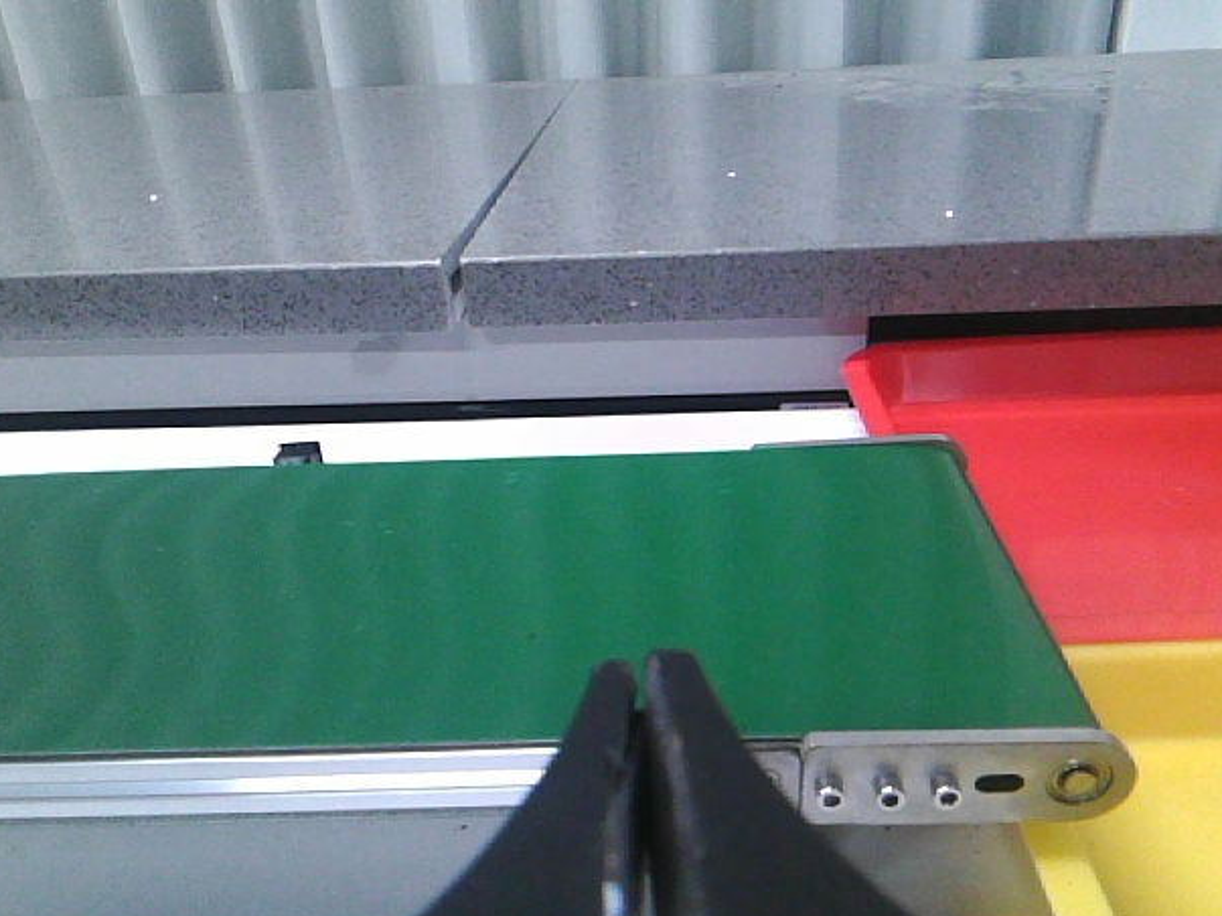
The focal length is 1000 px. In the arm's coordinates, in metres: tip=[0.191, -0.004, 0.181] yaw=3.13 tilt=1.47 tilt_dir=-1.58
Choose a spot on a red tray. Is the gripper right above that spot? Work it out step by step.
Red tray: pixel (1085, 489)
Going straight down, the gripper lands: below the image
Gap right in the image ≈ 0.202 m
Gap up in the image ≈ 0.330 m
Image right, in the arm's axes = (cos(yaw), sin(yaw)) = (cos(3.13), sin(3.13)) = (-1.000, 0.012)
Image up, in the arm's axes = (-sin(yaw), cos(yaw)) = (-0.012, -1.000)
Move = gap right × image right + gap up × image up = 0.202 × (-1.000, 0.012) + 0.330 × (-0.012, -1.000) = (-0.206, -0.328) m
Goal = tip + move = (0.191, -0.004) + (-0.206, -0.328) = (-0.015, -0.332) m
Distance to move = √((-0.206)² + (-0.328)²) = 0.387 m
Lined up (within 0.02 m)? 0.387 ≥ 0.02, so no
